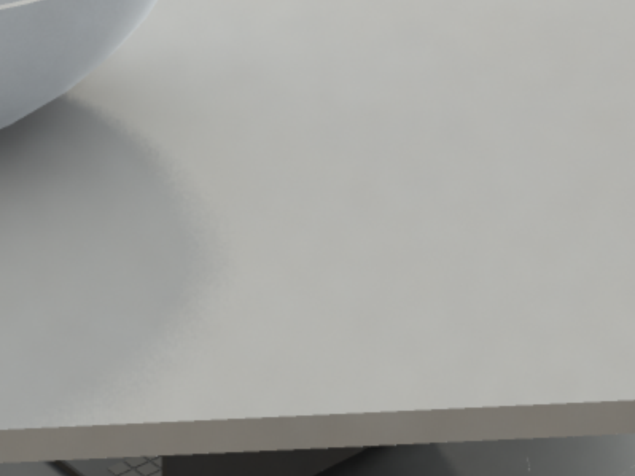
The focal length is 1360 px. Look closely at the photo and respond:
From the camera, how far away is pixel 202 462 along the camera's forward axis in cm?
114.0

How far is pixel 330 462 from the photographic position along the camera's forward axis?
1.266 m

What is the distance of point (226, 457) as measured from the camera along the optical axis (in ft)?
3.802

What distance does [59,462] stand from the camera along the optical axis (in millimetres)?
1270

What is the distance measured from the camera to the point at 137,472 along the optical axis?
1.245 meters

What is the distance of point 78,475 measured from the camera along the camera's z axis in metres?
1.246

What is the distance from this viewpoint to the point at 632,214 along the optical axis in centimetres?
27.0
